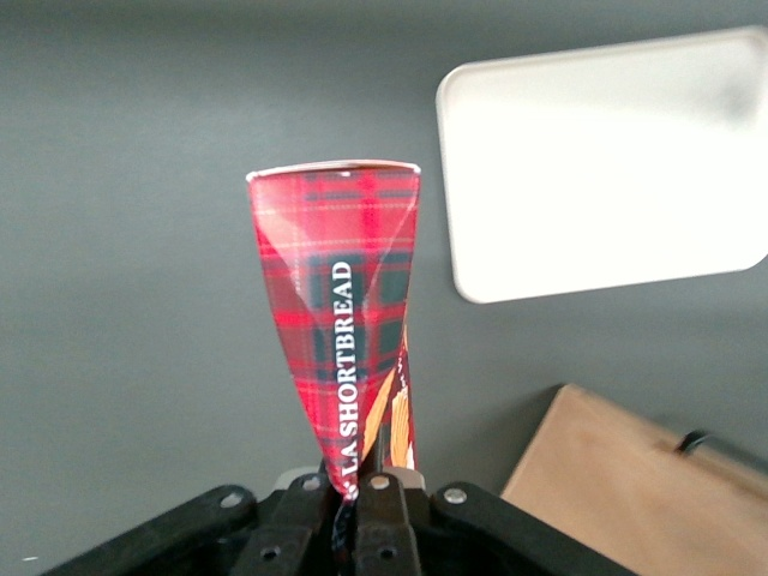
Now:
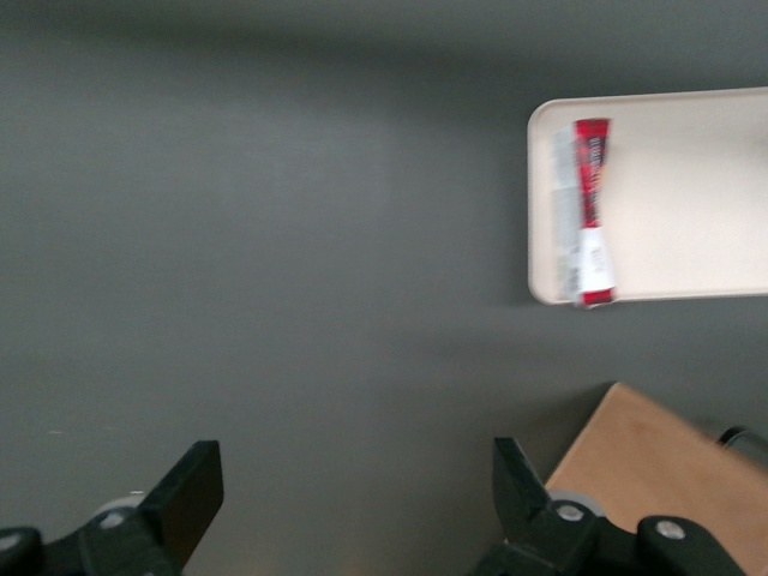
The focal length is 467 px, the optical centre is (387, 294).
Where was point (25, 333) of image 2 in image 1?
out of view
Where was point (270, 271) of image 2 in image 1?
[151, 291]
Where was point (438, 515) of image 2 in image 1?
hidden
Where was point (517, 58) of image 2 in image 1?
[416, 17]
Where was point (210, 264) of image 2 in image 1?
[78, 288]
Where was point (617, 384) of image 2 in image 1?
[567, 386]
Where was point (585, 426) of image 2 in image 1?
[534, 437]
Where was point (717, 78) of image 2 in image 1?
[646, 27]
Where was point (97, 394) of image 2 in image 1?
out of view
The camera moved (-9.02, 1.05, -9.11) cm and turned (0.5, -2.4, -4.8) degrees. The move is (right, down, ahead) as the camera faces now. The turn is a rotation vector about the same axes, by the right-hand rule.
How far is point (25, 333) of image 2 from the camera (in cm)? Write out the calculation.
Match in image 1: out of view, so can't triangulate
Depth by eye ≈ 67.0 cm
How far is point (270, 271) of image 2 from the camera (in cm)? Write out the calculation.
Match in image 1: (151, 291)
Lens distortion: small
Corrected for the turn = (151, 291) rotated by (-0.5, 2.4, 4.8) degrees = (176, 277)
Disparity in x = 176 - 270 = -94 px
Pixels from centre = 176 - 387 = -211 px
Depth = (focal length * move right - pixels from centre * move ahead) / disparity = (467 * (-9.02) - (-211) * (-9.11)) / (-94) = (-4212.34 - 1922.21) / (-94) = -6134.55 / (-94) = 65.3 cm
